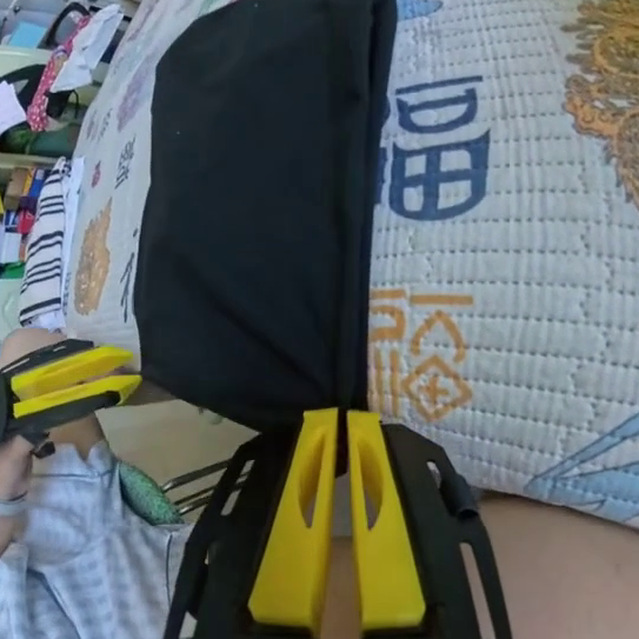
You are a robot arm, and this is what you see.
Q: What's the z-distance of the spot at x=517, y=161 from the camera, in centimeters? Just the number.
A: 14.8
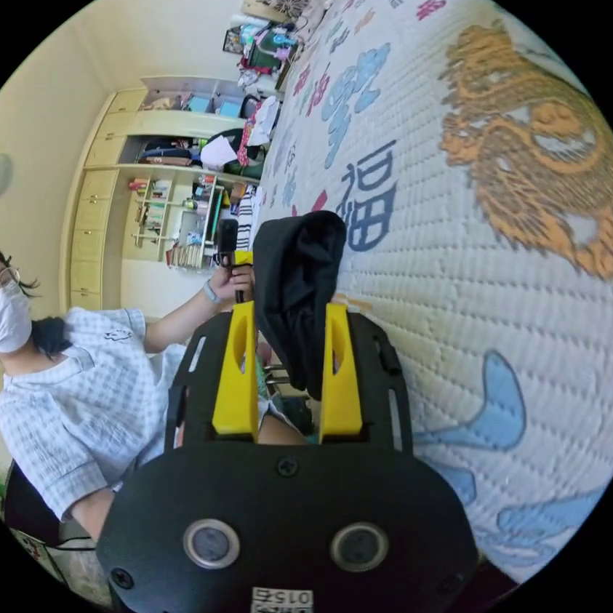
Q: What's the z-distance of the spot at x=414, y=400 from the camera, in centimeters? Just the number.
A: 10.0
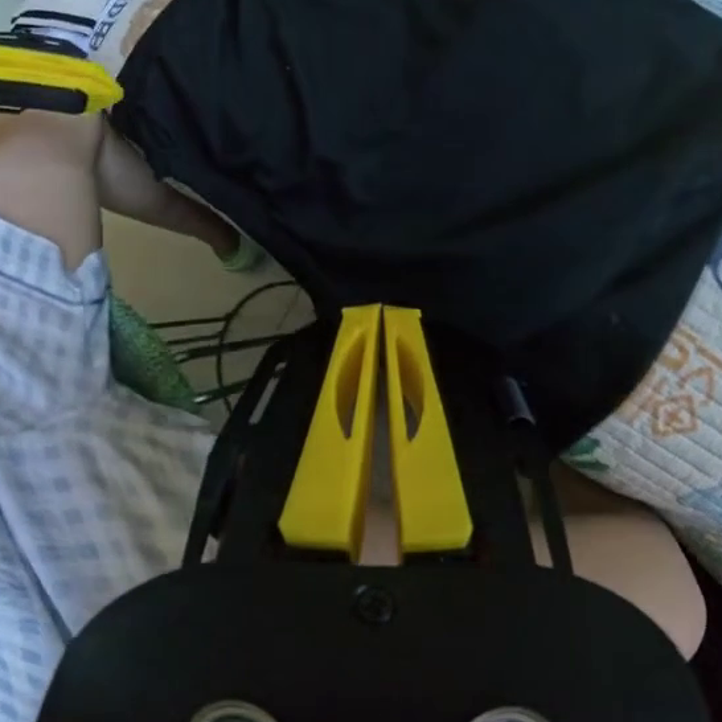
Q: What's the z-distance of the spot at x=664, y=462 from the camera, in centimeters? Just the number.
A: 21.0
